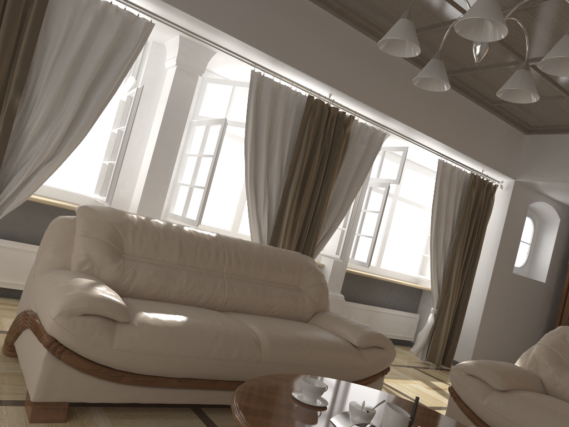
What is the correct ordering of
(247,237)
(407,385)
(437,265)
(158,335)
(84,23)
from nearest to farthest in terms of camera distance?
(158,335), (84,23), (407,385), (247,237), (437,265)

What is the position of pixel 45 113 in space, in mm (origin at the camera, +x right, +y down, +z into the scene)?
(-1515, -635, 3121)

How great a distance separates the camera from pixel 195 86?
159 inches

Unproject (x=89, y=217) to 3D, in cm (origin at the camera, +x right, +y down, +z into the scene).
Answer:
(-108, 2, 272)

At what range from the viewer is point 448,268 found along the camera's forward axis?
18.0ft

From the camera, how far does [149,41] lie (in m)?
4.21

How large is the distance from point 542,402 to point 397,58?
3091mm

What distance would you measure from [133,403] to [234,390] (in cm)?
50

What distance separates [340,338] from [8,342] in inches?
73.4

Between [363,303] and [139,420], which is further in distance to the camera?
[363,303]

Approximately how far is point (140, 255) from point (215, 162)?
1.38 m

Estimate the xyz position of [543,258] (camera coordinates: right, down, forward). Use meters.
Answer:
(3.43, 0.59, 6.53)

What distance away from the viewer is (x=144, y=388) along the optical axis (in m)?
2.28

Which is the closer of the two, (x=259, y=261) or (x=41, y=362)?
(x=41, y=362)

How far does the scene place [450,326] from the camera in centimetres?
565

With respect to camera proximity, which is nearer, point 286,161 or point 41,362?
point 41,362

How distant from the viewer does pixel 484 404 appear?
284cm

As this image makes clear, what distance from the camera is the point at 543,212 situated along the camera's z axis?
6492mm

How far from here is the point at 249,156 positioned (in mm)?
3983

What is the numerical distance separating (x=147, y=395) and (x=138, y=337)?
0.31m

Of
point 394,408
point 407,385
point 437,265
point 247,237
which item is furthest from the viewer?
point 437,265

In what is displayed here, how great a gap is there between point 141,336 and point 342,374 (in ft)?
4.15

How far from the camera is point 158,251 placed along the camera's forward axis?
9.38ft
